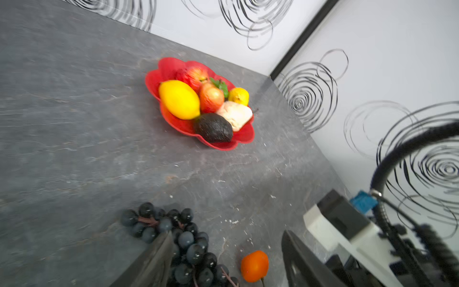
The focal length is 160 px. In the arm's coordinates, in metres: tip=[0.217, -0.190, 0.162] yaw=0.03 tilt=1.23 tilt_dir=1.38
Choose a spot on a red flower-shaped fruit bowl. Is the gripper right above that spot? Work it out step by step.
Red flower-shaped fruit bowl: pixel (169, 65)
Going straight down, the gripper lands at: (159, 267)
Gap right in the picture ≈ -0.075 m (measured parallel to the ground, though from here the point appears right of the landing spot)
Gap up in the picture ≈ 0.338 m
Picture right, in the arm's axes = (cos(yaw), sin(yaw)) = (cos(0.03), sin(0.03)) = (1.000, 0.030)
Picture up, in the arm's axes = (-sin(yaw), cos(yaw)) = (-0.030, 1.000)
Move = gap right × picture right + gap up × picture up = -0.075 × (1.000, 0.030) + 0.338 × (-0.030, 1.000) = (-0.085, 0.336) m
Target = tip + move = (0.217, -0.190) + (-0.085, 0.336) = (0.132, 0.146) m
Length of the move = √((-0.085)² + 0.336²) = 0.347 m
Lined up (within 0.02 m)? 0.347 ≥ 0.02, so no
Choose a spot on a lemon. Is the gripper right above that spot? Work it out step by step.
Lemon: pixel (179, 97)
Going straight down, the gripper lands at: (159, 267)
Gap right in the picture ≈ -0.038 m (measured parallel to the ground, though from here the point appears right of the landing spot)
Gap up in the picture ≈ 0.241 m
Picture right, in the arm's axes = (cos(yaw), sin(yaw)) = (cos(0.03), sin(0.03)) = (1.000, 0.030)
Picture up, in the arm's axes = (-sin(yaw), cos(yaw)) = (-0.030, 1.000)
Move = gap right × picture right + gap up × picture up = -0.038 × (1.000, 0.030) + 0.241 × (-0.030, 1.000) = (-0.045, 0.240) m
Target = tip + move = (0.217, -0.190) + (-0.045, 0.240) = (0.172, 0.050) m
Length of the move = √((-0.045)² + 0.240²) = 0.244 m
Lined up (within 0.02 m)? 0.244 ≥ 0.02, so no
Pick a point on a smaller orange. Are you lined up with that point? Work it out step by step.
Smaller orange: pixel (255, 262)
Going straight down, the gripper lands at: (159, 267)
Gap right in the picture ≈ 0.122 m
Gap up in the picture ≈ 0.006 m
Picture right, in the arm's axes = (cos(yaw), sin(yaw)) = (cos(0.03), sin(0.03)) = (1.000, 0.030)
Picture up, in the arm's axes = (-sin(yaw), cos(yaw)) = (-0.030, 1.000)
Move = gap right × picture right + gap up × picture up = 0.122 × (1.000, 0.030) + 0.006 × (-0.030, 1.000) = (0.122, 0.010) m
Target = tip + move = (0.217, -0.190) + (0.122, 0.010) = (0.339, -0.180) m
Length of the move = √(0.122² + 0.010²) = 0.122 m
Lined up (within 0.02 m)? 0.122 ≥ 0.02, so no
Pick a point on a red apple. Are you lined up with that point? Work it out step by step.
Red apple: pixel (193, 76)
Going straight down, the gripper lands at: (159, 267)
Gap right in the picture ≈ -0.024 m (measured parallel to the ground, though from here the point appears right of the landing spot)
Gap up in the picture ≈ 0.302 m
Picture right, in the arm's axes = (cos(yaw), sin(yaw)) = (cos(0.03), sin(0.03)) = (1.000, 0.030)
Picture up, in the arm's axes = (-sin(yaw), cos(yaw)) = (-0.030, 1.000)
Move = gap right × picture right + gap up × picture up = -0.024 × (1.000, 0.030) + 0.302 × (-0.030, 1.000) = (-0.033, 0.301) m
Target = tip + move = (0.217, -0.190) + (-0.033, 0.301) = (0.184, 0.111) m
Length of the move = √((-0.033)² + 0.301²) = 0.303 m
Lined up (within 0.02 m)? 0.303 ≥ 0.02, so no
